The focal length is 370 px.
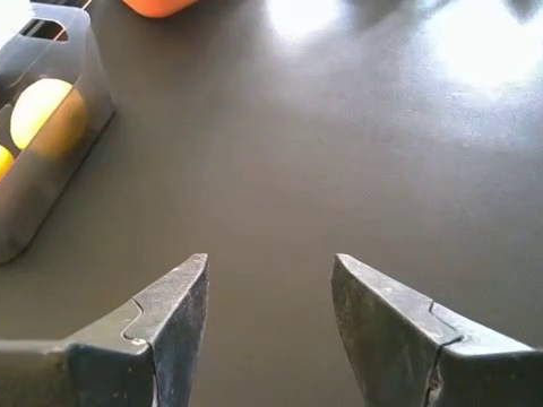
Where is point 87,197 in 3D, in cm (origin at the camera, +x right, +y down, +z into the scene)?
(-14.4, -0.5, 27.5)

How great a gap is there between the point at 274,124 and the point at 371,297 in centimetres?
24.9

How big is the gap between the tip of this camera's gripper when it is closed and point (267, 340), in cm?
12.8

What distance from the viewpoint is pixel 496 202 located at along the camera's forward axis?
0.898ft

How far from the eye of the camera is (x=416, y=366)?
66mm

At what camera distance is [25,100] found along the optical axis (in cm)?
26.2

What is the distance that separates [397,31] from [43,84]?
13.11 inches

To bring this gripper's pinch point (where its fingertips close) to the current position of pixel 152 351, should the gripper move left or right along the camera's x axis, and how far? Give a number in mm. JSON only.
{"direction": "left", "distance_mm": 20}

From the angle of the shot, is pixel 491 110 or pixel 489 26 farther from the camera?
pixel 489 26

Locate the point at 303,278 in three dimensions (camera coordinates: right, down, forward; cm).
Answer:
(2.0, 4.9, 24.2)

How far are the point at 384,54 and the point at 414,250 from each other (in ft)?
0.671

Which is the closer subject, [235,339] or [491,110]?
[235,339]

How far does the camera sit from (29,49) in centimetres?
30.7

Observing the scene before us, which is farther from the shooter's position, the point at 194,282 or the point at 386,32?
the point at 386,32

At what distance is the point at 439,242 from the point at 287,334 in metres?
0.121

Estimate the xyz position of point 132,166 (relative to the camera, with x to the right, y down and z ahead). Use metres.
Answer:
(-0.113, -0.030, 0.290)

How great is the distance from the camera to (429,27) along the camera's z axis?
383 mm

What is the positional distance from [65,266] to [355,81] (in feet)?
0.940

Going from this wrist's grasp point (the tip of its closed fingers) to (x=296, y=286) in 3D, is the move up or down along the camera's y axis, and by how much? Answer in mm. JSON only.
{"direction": "down", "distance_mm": 34}

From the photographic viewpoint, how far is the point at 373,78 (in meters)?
0.344

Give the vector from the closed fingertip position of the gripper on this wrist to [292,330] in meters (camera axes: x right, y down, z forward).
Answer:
(0.012, 0.058, 0.115)

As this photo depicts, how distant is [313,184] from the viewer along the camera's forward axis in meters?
0.282

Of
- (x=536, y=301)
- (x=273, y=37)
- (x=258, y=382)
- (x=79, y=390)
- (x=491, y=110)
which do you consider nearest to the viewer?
(x=79, y=390)

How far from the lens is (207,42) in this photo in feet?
1.236

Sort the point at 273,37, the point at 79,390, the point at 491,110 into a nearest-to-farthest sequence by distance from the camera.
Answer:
the point at 79,390 < the point at 491,110 < the point at 273,37

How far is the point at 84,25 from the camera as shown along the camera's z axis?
0.268m

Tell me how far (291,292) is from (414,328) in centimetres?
17.5
